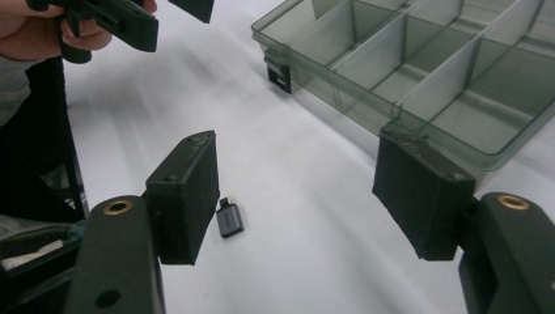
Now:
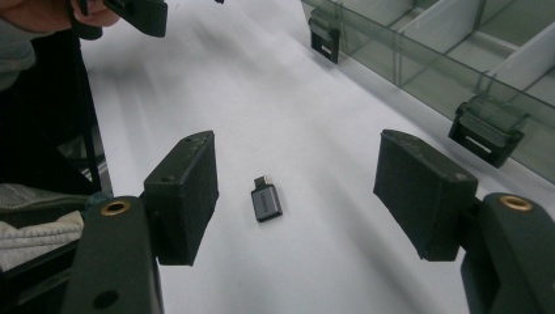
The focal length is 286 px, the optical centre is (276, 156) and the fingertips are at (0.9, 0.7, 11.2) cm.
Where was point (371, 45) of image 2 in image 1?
[315, 79]
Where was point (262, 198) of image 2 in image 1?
[225, 216]
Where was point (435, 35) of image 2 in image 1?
[366, 70]
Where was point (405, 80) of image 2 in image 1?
[346, 107]
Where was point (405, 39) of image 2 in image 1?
[337, 76]
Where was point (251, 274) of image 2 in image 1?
[217, 285]
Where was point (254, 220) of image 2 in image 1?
[219, 236]
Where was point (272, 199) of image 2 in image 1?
[234, 217]
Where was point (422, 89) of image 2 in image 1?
[360, 114]
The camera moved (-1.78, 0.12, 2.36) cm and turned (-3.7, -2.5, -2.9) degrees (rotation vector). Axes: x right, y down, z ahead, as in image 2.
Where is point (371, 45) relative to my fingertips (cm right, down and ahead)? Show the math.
Match in image 1: (315, 79)
Lens distortion: small
With the camera's turn undone = (315, 79) rotated by (3.7, 2.5, 2.9) degrees = (333, 61)
Shift in x = 333 − 371 = -38 px
Pixels from centre = 333 − 276 = 57 px
Depth = (focal length × move right − pixels from centre × move ahead) / shift = (286 × (-1.78) − 57 × 2.36) / (-38) = (-509.08 − 134.52) / (-38) = -643.6 / (-38) = 16.9 cm
Right of the camera = (x − centre x) × depth / focal length = (371 − 276) × 16.9 / 286 = 5.6 cm
Down from the camera = (y − centre y) × depth / focal length = (45 − 156) × 16.9 / 286 = -6.6 cm
Offset = (right, down, depth) − fingertips = (5.6, -6.6, 16.9) − (0.9, 0.7, 11.2) = (4.7, -7.3, 5.7) cm
If I closed now, would that point be between the fingertips? no
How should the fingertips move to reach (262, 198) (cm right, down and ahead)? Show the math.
Match in image 1: (225, 216)
Lens distortion: small
With the camera's turn undone = (225, 216) rotated by (3.7, 2.5, 2.9) degrees = (236, 194)
Shift in x = 236 − 262 = -26 px
Pixels from centre = 236 − 276 = -40 px
Depth = (focal length × move right − pixels from centre × move ahead) / shift = (286 × (-1.78) − (-40) × 2.36) / (-26) = (-509.08 − (-94.4)) / (-26) = -414.68 / (-26) = 15.9 cm
Right of the camera = (x − centre x) × depth / focal length = (262 − 276) × 15.9 / 286 = -0.8 cm
Down from the camera = (y − centre y) × depth / focal length = (198 − 156) × 15.9 / 286 = 2.3 cm
Offset = (right, down, depth) − fingertips = (-0.8, 2.3, 15.9) − (0.9, 0.7, 11.2) = (-1.7, 1.6, 4.7) cm
If I closed now, would that point be between the fingertips? no
